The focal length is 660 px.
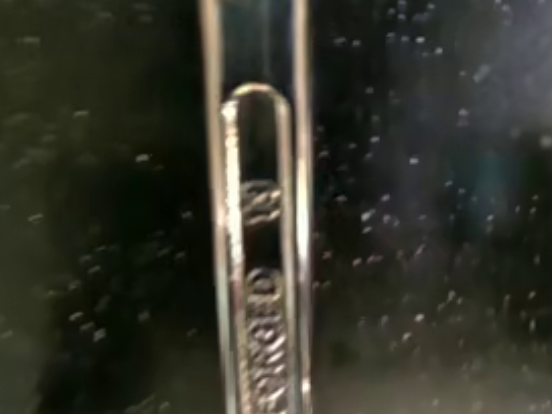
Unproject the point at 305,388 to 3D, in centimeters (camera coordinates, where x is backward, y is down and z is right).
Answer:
(-10.4, 2.9, 0.5)

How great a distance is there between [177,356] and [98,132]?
36 mm

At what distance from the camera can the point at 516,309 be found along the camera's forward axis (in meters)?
0.098

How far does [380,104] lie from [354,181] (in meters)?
0.011

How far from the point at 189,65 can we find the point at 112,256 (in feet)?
0.100

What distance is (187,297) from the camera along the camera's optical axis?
0.101 meters

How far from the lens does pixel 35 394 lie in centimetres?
10.7

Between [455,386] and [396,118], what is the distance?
0.044 m

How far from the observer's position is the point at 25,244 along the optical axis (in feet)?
0.332

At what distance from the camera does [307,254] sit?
98 mm

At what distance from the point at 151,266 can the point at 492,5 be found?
6.1 centimetres

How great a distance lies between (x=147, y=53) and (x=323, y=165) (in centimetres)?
2.8

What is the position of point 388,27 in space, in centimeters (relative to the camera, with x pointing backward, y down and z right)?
(-9.0, -2.4, 1.5)

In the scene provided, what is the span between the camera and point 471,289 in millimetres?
98

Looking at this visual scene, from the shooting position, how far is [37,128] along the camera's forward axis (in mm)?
97

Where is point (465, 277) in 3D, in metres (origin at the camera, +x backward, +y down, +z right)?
(-0.098, 0.011, 0.029)

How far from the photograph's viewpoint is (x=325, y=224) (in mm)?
97

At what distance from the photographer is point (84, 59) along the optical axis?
0.309 feet
